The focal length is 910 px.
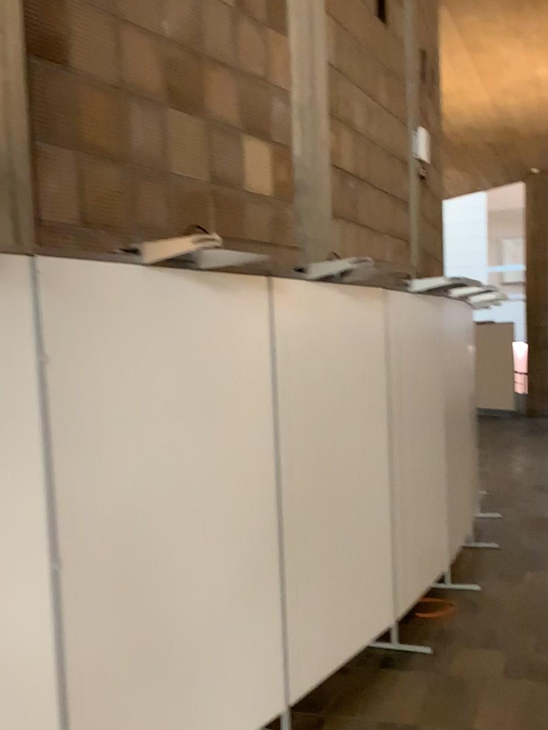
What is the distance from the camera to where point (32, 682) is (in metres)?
2.58

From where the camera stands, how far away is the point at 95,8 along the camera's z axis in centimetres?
325

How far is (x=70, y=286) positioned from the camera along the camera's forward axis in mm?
2761

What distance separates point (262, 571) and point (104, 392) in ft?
3.86

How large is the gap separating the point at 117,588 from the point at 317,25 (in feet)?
10.2

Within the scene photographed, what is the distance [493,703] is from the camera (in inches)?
154

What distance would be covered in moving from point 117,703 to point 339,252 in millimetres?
2718

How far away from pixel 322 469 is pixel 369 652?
1165 millimetres

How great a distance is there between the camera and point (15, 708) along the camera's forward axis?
253 cm

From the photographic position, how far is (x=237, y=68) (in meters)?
4.01

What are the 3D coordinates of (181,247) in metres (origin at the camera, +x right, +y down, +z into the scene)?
(-0.31, -0.39, 3.11)

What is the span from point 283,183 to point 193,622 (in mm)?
2115

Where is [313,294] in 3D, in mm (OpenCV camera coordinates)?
(177, -311, 4052)

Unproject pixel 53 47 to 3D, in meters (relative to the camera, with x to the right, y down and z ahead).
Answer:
(-0.72, -1.03, 3.06)

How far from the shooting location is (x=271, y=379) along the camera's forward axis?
3.71 m

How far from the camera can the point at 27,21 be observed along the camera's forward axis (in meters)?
2.98

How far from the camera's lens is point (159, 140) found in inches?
139
